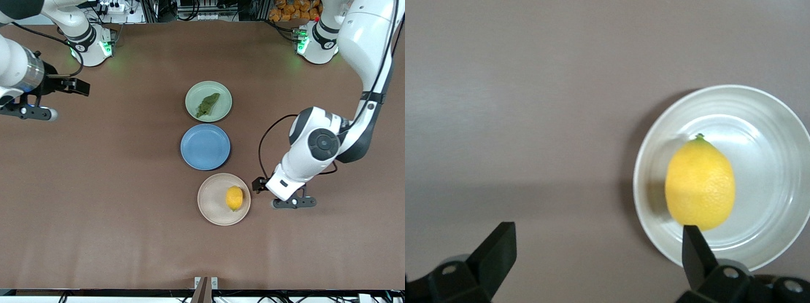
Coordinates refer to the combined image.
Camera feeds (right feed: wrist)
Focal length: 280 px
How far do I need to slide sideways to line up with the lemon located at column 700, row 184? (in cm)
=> 8.2 cm right.
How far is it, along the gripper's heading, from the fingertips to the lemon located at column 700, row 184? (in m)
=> 0.082 m.
